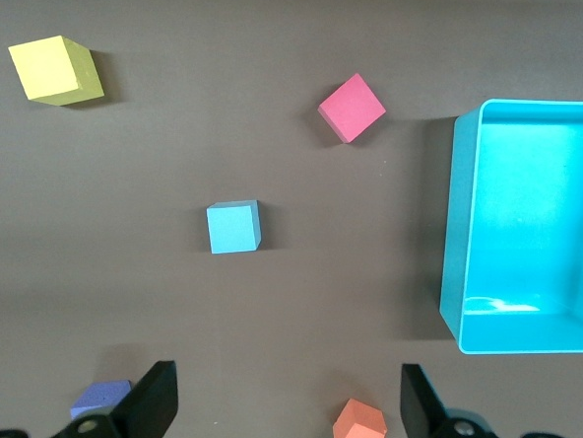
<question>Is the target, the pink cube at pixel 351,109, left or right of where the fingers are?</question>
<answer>Easy: right.</answer>
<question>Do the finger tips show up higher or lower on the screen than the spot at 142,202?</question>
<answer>The finger tips are lower in the picture.</answer>
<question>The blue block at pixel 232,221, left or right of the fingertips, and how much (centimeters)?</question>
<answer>9.4 centimeters left or so.</answer>
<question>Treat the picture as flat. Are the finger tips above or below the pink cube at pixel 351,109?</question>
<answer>In the picture, the finger tips are below the pink cube at pixel 351,109.</answer>
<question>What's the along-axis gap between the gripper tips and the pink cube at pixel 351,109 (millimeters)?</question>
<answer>About 328 millimeters, forward only.</answer>
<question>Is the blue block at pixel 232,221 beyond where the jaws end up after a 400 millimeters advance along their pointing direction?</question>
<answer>No.</answer>
